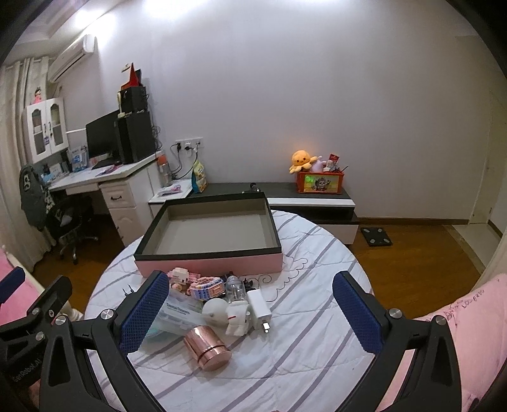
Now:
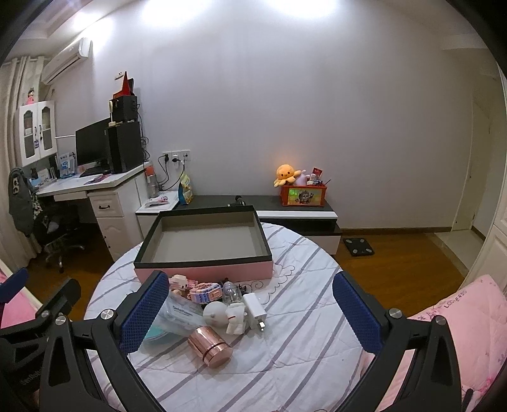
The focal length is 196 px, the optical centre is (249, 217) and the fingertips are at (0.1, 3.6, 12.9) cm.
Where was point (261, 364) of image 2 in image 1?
[263, 370]
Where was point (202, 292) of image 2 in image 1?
[201, 288]
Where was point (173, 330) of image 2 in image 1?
[168, 329]
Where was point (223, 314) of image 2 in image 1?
[223, 313]
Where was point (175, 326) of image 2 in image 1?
[170, 325]
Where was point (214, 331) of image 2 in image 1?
[213, 331]
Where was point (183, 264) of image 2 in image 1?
[187, 256]
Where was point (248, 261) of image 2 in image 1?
[256, 253]
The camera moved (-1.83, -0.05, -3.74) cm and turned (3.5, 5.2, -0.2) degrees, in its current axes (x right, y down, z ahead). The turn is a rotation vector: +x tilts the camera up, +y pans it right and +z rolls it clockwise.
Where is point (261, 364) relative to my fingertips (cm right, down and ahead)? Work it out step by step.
Same point in image 1: (263, 370)
Lens distortion: too large to triangulate
Estimated depth ≈ 22.2 cm
Right of the camera ≈ 1.7 cm
Down from the camera ≈ 21.2 cm
Offset = (right, down, depth) - fingertips = (1.7, 21.2, 22.2) - (0.1, 3.6, 12.9) = (1.6, 17.6, 9.3) cm
If I closed now, would that point be between the fingertips? no
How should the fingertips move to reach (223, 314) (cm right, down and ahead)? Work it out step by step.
Same point in image 1: (223, 313)
Lens distortion: small
With the camera's turn undone = (223, 313) rotated by (-3.5, -5.2, 0.2) degrees = (203, 330)
Shift in x = 203 - 223 = -20 px
Pixels from centre = 203 - 249 = -46 px
Depth = (focal length × move right - pixels from centre × move ahead) / shift = (196 × (-1.83) - (-46) × (-3.74)) / (-20) = (-358.68 - 172.04) / (-20) = -530.72 / (-20) = 26.5 cm
Right of the camera ≈ -4.0 cm
Down from the camera ≈ 14.5 cm
Offset = (right, down, depth) - fingertips = (-4.0, 14.5, 26.5) - (0.1, 3.6, 12.9) = (-4.1, 10.9, 13.6) cm
If I closed now, would that point be between the fingertips? no
